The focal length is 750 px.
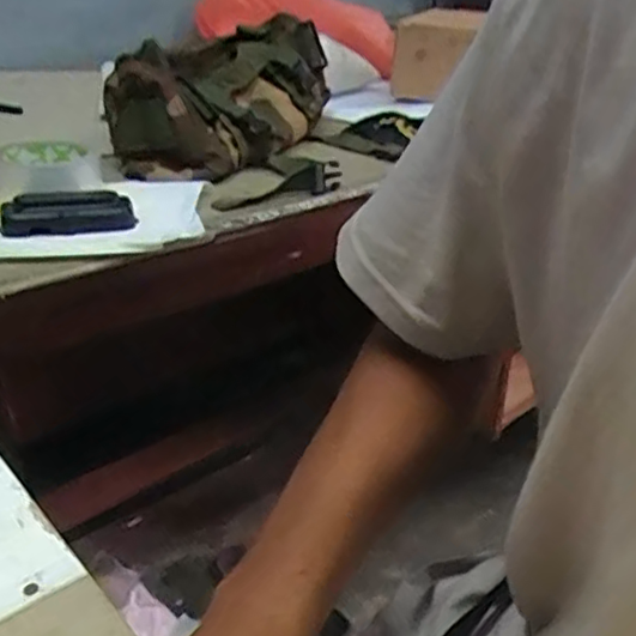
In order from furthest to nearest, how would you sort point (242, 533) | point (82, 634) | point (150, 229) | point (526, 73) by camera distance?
point (242, 533), point (150, 229), point (82, 634), point (526, 73)

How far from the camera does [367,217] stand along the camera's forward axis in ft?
1.406

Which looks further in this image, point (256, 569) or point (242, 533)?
point (242, 533)

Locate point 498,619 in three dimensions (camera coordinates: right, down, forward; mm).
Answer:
(98, 164, 401)

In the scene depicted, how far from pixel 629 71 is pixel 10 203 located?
51.9cm

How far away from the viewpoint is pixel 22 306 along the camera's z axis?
1.884ft

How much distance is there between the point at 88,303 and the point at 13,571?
257 mm

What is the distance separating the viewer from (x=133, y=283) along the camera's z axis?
64.4 cm

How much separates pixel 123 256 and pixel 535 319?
14.52 inches

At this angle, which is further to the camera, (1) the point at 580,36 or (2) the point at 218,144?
(2) the point at 218,144

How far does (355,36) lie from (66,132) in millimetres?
711

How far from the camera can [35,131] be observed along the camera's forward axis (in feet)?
3.266

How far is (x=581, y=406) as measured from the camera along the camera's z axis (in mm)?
274

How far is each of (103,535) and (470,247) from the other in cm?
116.5

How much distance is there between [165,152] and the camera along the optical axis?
0.761 metres

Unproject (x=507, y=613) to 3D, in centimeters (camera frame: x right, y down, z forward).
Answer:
(10.2, 16.0, 40.0)

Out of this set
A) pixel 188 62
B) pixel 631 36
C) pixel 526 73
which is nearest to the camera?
pixel 631 36

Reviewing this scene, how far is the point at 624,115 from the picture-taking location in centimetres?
26.6

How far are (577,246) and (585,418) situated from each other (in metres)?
0.074

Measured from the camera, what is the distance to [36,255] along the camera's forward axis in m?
0.580

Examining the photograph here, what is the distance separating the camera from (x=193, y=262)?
0.665 m

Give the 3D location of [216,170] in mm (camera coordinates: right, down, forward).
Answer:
(-106, -153, 779)

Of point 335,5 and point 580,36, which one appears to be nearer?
point 580,36
